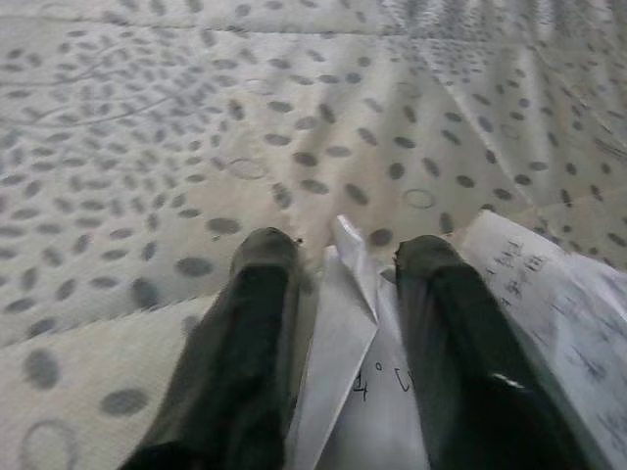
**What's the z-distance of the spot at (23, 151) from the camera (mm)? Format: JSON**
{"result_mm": 98}

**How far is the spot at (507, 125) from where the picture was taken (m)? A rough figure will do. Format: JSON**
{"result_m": 0.17}

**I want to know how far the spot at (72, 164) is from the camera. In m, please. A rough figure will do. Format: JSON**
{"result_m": 0.10}

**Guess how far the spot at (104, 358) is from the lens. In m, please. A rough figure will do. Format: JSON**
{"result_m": 0.08}

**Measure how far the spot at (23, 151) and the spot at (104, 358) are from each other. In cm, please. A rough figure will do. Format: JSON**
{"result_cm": 6}

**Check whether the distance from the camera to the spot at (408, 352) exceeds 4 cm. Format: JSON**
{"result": true}

